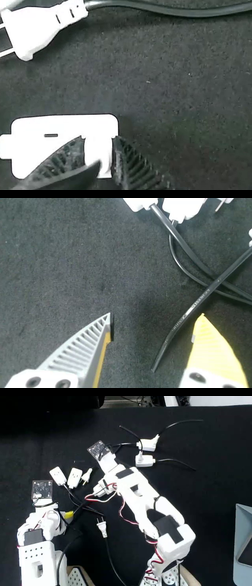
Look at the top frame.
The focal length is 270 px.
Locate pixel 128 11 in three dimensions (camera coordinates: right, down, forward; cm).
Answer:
(0.1, -4.1, 14.0)

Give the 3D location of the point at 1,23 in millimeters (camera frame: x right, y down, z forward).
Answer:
(-58, -33, 129)

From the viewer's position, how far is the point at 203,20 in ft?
0.474

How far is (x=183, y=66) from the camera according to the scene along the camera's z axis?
0.143m

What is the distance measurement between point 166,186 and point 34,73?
0.272 feet

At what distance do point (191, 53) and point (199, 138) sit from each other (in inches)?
1.74

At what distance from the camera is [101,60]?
0.457 feet

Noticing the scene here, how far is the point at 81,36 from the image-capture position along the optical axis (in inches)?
5.44

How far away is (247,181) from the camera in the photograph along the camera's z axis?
0.485 ft

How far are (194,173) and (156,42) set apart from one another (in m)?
0.071

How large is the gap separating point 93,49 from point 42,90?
3.3 centimetres

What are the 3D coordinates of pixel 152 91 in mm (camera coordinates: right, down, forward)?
(13, -2, 142)

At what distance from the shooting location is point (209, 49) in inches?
5.70

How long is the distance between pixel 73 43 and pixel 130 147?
0.193 ft

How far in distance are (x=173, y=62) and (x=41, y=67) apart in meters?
0.067

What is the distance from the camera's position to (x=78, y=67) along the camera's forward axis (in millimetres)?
138

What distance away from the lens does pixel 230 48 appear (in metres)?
0.146

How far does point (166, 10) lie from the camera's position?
0.140 m
